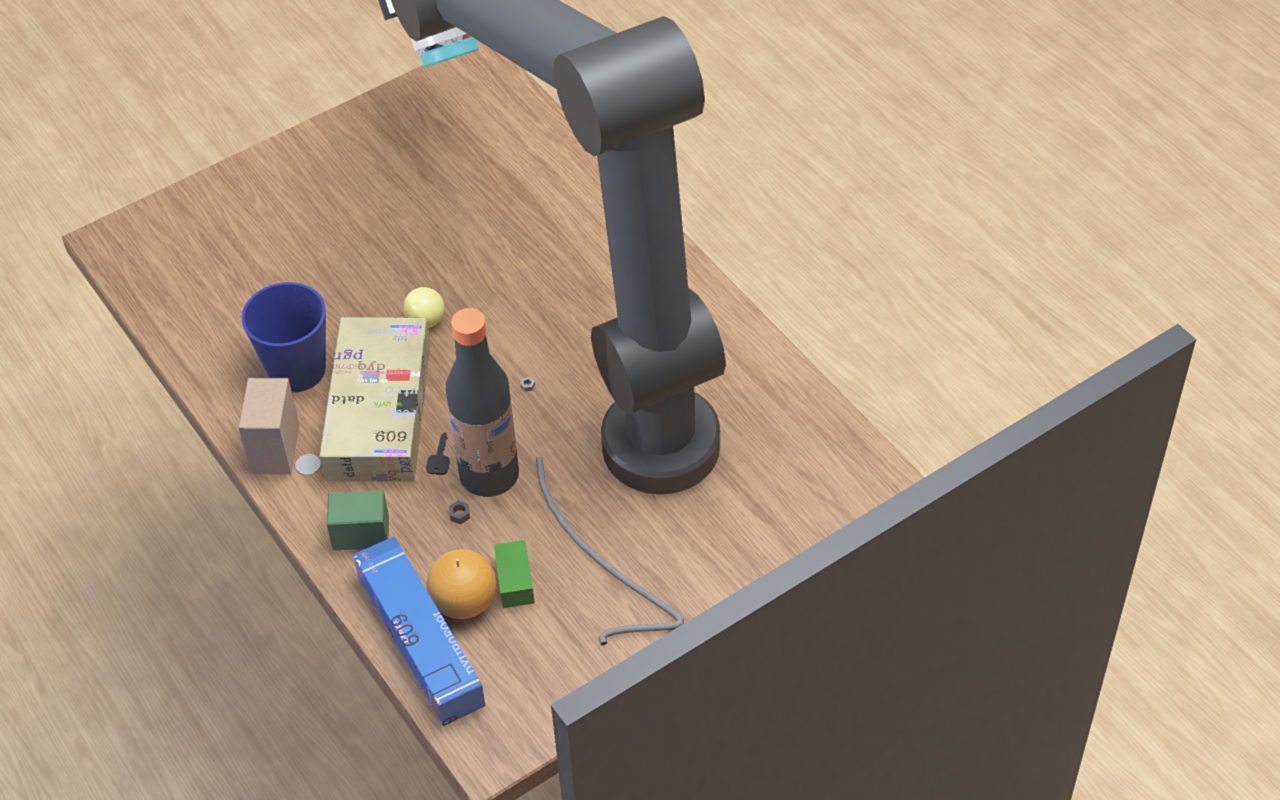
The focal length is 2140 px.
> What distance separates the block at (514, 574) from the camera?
Along the camera's viewing axis, the block at (514, 574) is 2.02 meters out.
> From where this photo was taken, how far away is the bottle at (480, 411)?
The distance between the lens and the bottle at (480, 411) is 2.00 meters.
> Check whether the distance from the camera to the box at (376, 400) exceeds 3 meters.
no
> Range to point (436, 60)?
Looking through the camera, point (436, 60) is about 2.26 meters away.
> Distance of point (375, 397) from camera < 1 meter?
no
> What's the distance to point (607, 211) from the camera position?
The picture puts point (607, 211) at a depth of 1.87 meters.
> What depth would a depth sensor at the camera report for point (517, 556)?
The range from the camera to point (517, 556) is 2.03 meters.
